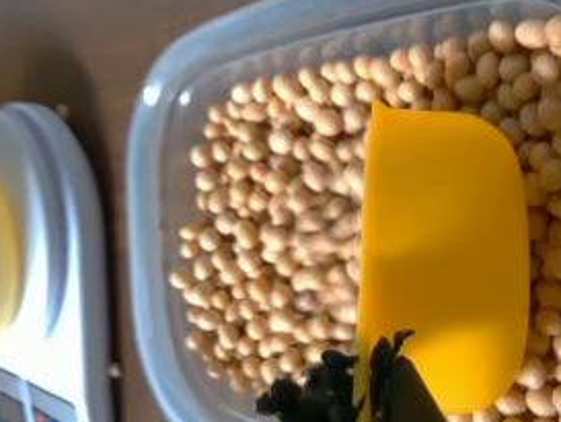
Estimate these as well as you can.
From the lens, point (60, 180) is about 36cm away.
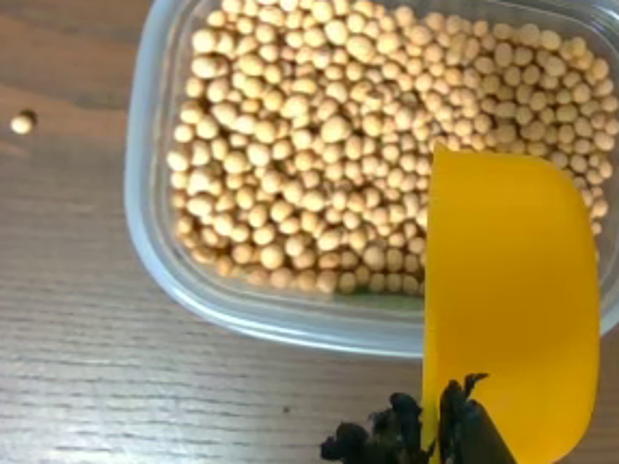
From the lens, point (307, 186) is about 22cm away.
